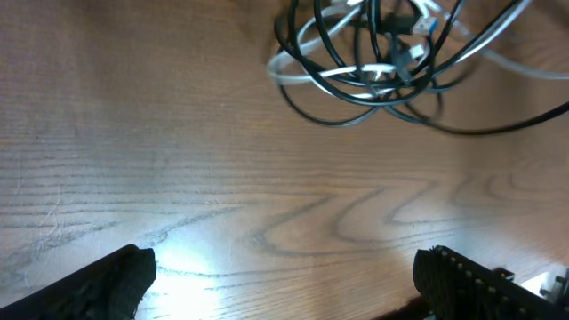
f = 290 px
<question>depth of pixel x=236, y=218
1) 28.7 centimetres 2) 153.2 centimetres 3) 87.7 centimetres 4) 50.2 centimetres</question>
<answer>1) 28.7 centimetres</answer>
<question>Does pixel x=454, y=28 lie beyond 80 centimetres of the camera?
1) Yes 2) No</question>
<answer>2) No</answer>
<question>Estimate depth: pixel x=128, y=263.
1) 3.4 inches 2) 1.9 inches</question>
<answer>1) 3.4 inches</answer>
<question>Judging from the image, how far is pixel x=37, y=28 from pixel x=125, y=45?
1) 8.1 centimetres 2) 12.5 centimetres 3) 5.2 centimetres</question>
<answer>3) 5.2 centimetres</answer>
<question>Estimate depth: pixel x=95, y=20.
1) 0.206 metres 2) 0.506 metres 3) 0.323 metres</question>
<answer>1) 0.206 metres</answer>
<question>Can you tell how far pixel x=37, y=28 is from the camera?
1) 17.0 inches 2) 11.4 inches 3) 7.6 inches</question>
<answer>3) 7.6 inches</answer>
